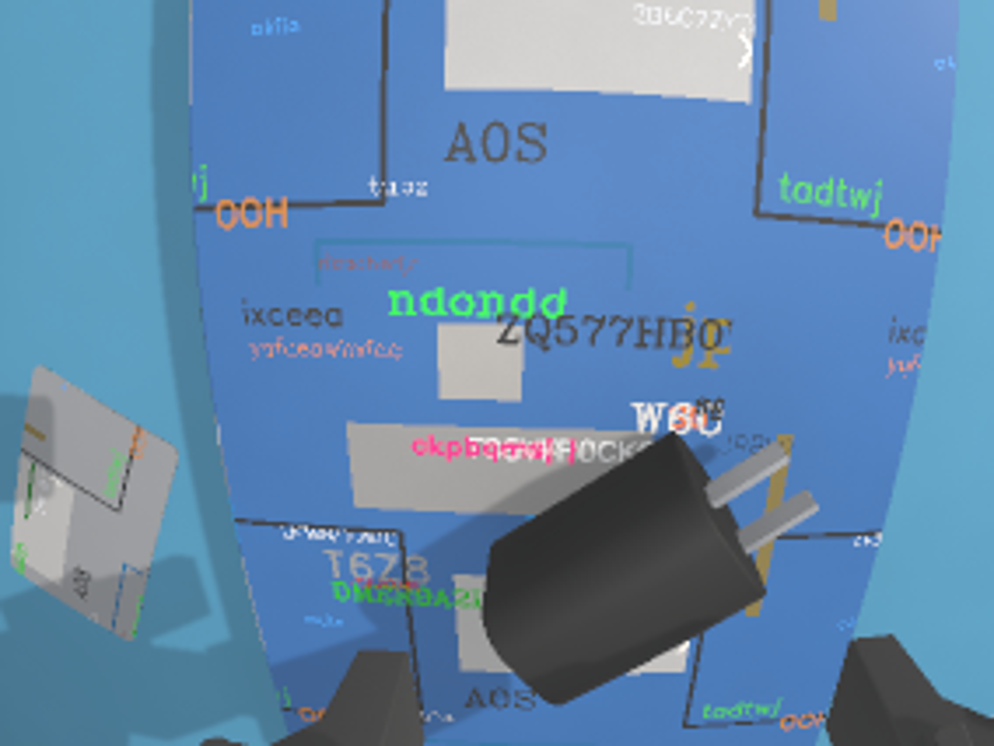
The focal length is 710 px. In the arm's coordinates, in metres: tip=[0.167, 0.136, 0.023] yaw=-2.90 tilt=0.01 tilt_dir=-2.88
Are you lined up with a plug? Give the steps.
Plug: at (628, 569)
Where the gripper would land: (621, 618)
Gap right in the image ≈ 0.001 m
Gap up in the image ≈ 0.010 m
Image right, in the arm's axes = (cos(yaw), sin(yaw)) = (cos(-2.90), sin(-2.90)) = (-0.971, -0.239)
Image up, in the arm's axes = (-sin(yaw), cos(yaw)) = (0.239, -0.971)
Move = gap right · image right + gap up · image up = 0.001 · (-0.971, -0.239) + 0.010 · (0.239, -0.971) = (0.001, -0.010) m
New position = tip + move = (0.167, 0.136) + (0.001, -0.010) = (0.168, 0.126) m
Length of the move = √(0.001² + (-0.010)²) = 0.010 m
Lined up (within 0.02 m)? 0.010 < 0.02, so yes
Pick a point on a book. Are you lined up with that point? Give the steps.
Book: at (561, 288)
Where the gripper would land: (621, 618)
Gap right in the image ≈ -0.009 m
Gap up in the image ≈ 0.050 m
Image right, in the arm's axes = (cos(yaw), sin(yaw)) = (cos(-2.90), sin(-2.90)) = (-0.971, -0.239)
Image up, in the arm's axes = (-sin(yaw), cos(yaw)) = (0.239, -0.971)
Move = gap right · image right + gap up · image up = -0.009 · (-0.971, -0.239) + 0.050 · (0.239, -0.971) = (0.021, -0.046) m
New position = tip + move = (0.167, 0.136) + (0.021, -0.046) = (0.188, 0.090) m
Length of the move = √(0.021² + (-0.046)²) = 0.051 m
Lined up (within 0.02 m)? 0.051 ≥ 0.02, so no
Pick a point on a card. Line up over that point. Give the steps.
Card: at (89, 502)
Where the gripper would land: (621, 618)
Gap right in the image ≈ -0.153 m
Gap up in the image ≈ -0.017 m (measured in the arm's xy plane; from this camera angle, the point appears above the landing spot)
Image right, in the arm's axes = (cos(yaw), sin(yaw)) = (cos(-2.90), sin(-2.90)) = (-0.971, -0.239)
Image up, in the arm's axes = (-sin(yaw), cos(yaw)) = (0.239, -0.971)
Move = gap right · image right + gap up · image up = -0.153 · (-0.971, -0.239) + (-0.017) · (0.239, -0.971) = (0.144, 0.053) m
New position = tip + move = (0.167, 0.136) + (0.144, 0.053) = (0.311, 0.189) m
Length of the move = √(0.144² + 0.053²) = 0.153 m
Lined up before the move (within 0.02 m)? 0.153 ≥ 0.02, so no
